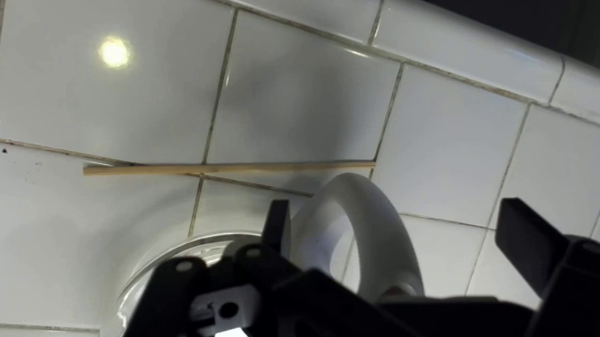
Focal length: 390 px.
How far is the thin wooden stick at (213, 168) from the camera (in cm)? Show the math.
Physical size ≈ 18.1 cm
Opposite edges: (83, 171), (375, 165)
Size in pixels = √((375 - 83)² + (171 - 165)²) = 292 px
Distance = focal length × physical size / size in pixels = 390 × 18.1 / 292 = 24.2 cm
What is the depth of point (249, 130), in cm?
24.4
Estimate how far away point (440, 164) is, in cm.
28.6
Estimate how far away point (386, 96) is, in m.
0.263
